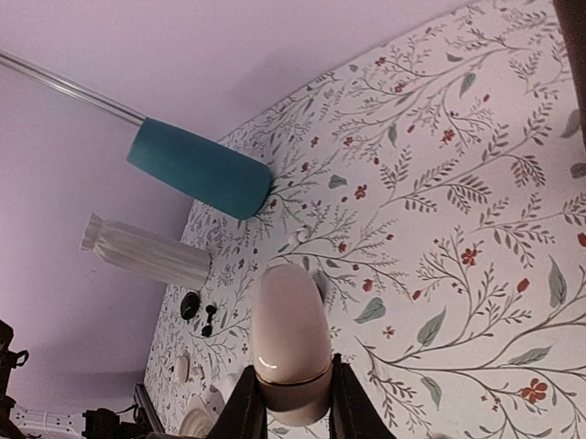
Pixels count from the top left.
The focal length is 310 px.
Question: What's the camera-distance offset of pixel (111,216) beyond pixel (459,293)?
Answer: 55.4 centimeters.

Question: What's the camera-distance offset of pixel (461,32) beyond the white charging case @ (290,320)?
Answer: 18.8 centimeters.

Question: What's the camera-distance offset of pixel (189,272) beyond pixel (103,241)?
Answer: 8.5 centimeters.

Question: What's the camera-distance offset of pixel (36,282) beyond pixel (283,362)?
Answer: 53.8 centimeters.

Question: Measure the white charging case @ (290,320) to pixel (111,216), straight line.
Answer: Roughly 83.5 centimeters in a straight line.

